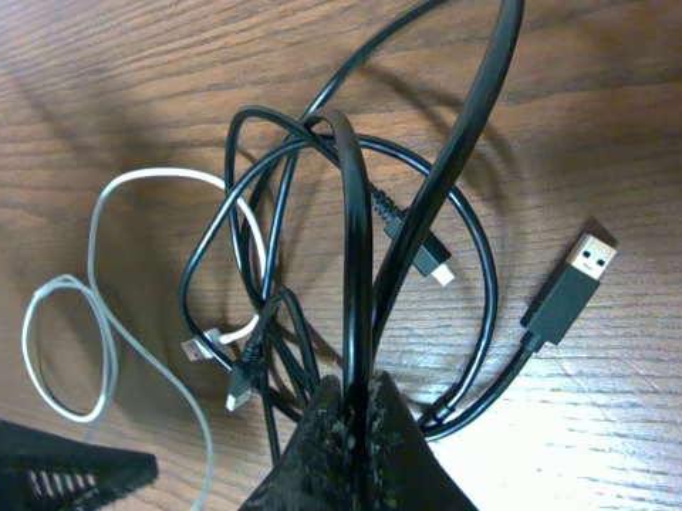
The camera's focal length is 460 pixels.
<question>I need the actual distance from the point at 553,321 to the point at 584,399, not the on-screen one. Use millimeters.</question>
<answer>around 31 millimeters</answer>
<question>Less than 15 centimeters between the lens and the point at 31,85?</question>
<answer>no</answer>
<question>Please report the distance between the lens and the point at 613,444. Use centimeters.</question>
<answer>around 16.1 centimeters</answer>
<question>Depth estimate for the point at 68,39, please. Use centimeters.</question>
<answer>around 30.3 centimeters</answer>
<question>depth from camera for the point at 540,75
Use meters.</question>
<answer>around 0.169 meters</answer>
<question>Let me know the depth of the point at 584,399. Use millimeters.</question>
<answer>around 165 millimeters</answer>
